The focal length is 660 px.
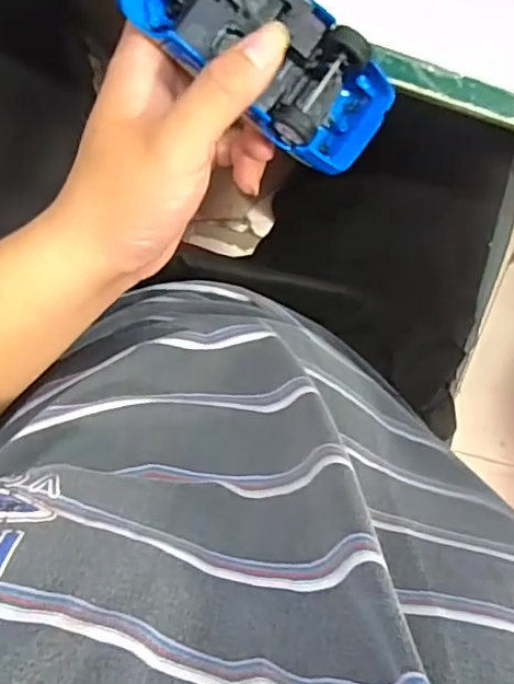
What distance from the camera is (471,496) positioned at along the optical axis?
1.096ft

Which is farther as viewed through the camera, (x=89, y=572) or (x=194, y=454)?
(x=194, y=454)

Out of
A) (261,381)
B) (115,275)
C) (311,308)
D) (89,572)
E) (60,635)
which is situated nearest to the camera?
(60,635)

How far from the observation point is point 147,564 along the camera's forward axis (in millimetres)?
231

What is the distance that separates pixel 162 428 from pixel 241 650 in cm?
12.0

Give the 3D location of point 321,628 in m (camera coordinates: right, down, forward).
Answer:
(0.021, 0.094, 0.223)

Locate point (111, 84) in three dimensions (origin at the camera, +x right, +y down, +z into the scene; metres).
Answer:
(-0.061, -0.108, 0.267)

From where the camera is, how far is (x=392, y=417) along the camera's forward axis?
384mm

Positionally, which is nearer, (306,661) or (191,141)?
(306,661)

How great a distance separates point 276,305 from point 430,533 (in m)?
0.237

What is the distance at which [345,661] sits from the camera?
20.9cm

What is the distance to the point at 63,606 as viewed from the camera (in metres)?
0.200

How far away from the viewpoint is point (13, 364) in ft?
1.028

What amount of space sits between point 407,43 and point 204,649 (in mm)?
305

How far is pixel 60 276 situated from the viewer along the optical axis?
11.00 inches

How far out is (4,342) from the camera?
292mm

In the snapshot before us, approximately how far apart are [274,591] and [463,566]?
0.243 feet

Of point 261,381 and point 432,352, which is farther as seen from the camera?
point 432,352

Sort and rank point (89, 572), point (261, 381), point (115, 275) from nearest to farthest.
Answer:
1. point (89, 572)
2. point (115, 275)
3. point (261, 381)

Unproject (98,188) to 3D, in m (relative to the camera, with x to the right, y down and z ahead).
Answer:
(-0.066, -0.064, 0.266)

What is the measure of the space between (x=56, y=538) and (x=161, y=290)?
0.805 ft

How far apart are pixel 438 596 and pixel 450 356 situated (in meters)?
0.304

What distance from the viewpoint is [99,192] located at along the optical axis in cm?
26.6
